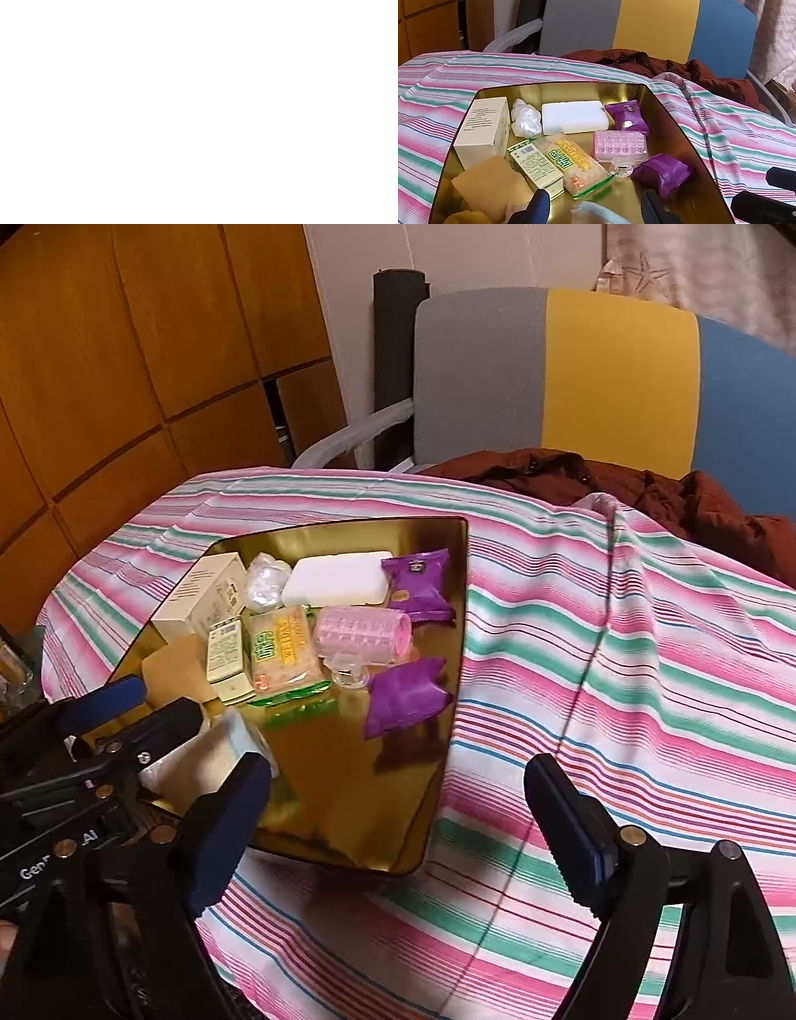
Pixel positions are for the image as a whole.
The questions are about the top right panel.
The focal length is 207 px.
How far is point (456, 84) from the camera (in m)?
0.375
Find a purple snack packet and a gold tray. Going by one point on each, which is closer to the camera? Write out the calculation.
Purple snack packet: pixel (626, 119), depth ~ 29.2 cm
Gold tray: pixel (680, 135), depth ~ 24.8 cm
Comparison: 24.8 < 29.2
Closer: gold tray
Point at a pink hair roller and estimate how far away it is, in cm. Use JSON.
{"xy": [620, 146], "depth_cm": 24.6}
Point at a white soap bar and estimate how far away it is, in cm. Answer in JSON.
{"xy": [574, 116], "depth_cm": 30.1}
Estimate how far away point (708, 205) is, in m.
0.194
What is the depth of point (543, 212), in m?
0.102
